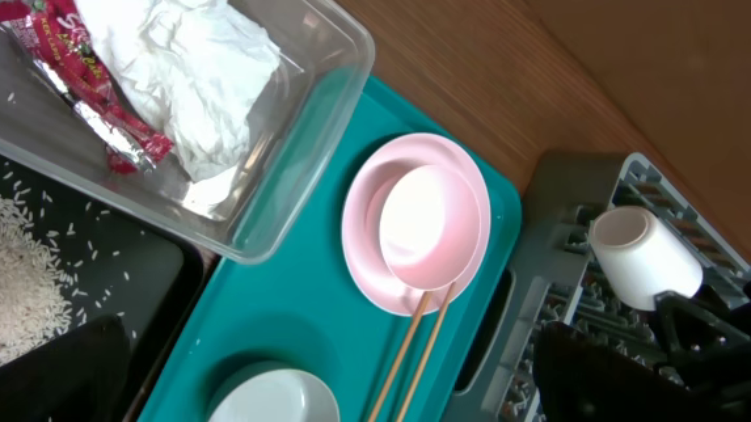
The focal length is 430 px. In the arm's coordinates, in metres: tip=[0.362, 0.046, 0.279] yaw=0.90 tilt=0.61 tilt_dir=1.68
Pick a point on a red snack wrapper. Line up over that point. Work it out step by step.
Red snack wrapper: pixel (47, 28)
Where the gripper would land: (186, 223)
Gap right in the image ≈ -0.084 m
Gap up in the image ≈ 0.128 m
Image right, in the arm's axes = (cos(yaw), sin(yaw)) = (cos(0.90), sin(0.90)) = (0.622, 0.783)
Image up, in the arm's axes = (-sin(yaw), cos(yaw)) = (-0.783, 0.622)
Move = gap right × image right + gap up × image up = -0.084 × (0.622, 0.783) + 0.128 × (-0.783, 0.622) = (-0.152, 0.014) m
Goal = tip + move = (0.362, 0.046) + (-0.152, 0.014) = (0.210, 0.060) m
Distance to move = √((-0.152)² + 0.014²) = 0.153 m
Lined up before the move (within 0.02 m)? 0.153 ≥ 0.02, so no
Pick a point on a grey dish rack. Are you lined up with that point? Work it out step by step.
Grey dish rack: pixel (555, 288)
Where the gripper would land: (186, 223)
Gap right in the image ≈ 0.370 m
Gap up in the image ≈ -0.084 m
Image right, in the arm's axes = (cos(yaw), sin(yaw)) = (cos(0.90), sin(0.90)) = (0.622, 0.783)
Image up, in the arm's axes = (-sin(yaw), cos(yaw)) = (-0.783, 0.622)
Move = gap right × image right + gap up × image up = 0.370 × (0.622, 0.783) + (-0.084) × (-0.783, 0.622) = (0.296, 0.237) m
Goal = tip + move = (0.362, 0.046) + (0.296, 0.237) = (0.658, 0.283) m
Distance to move = √(0.296² + 0.237²) = 0.379 m
Lined up (within 0.02 m)? 0.379 ≥ 0.02, so no
